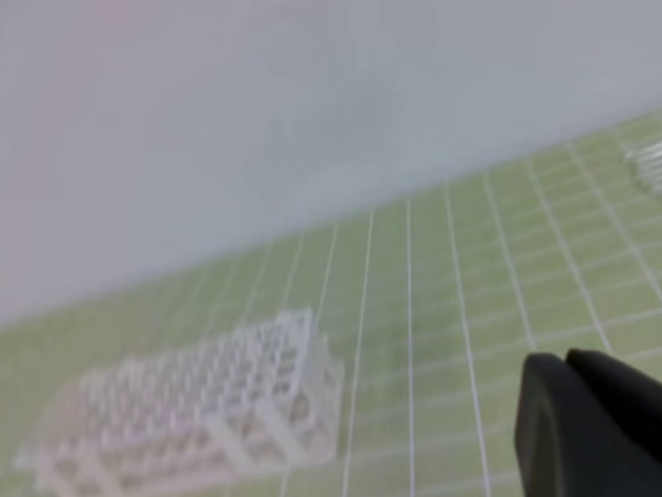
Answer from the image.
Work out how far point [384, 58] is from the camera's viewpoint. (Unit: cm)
about 71 cm

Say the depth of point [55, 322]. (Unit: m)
about 0.88 m

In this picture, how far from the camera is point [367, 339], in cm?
about 55 cm

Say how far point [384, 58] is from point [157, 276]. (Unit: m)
about 0.42 m

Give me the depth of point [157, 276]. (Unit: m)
about 0.88 m

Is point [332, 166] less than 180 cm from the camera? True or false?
true

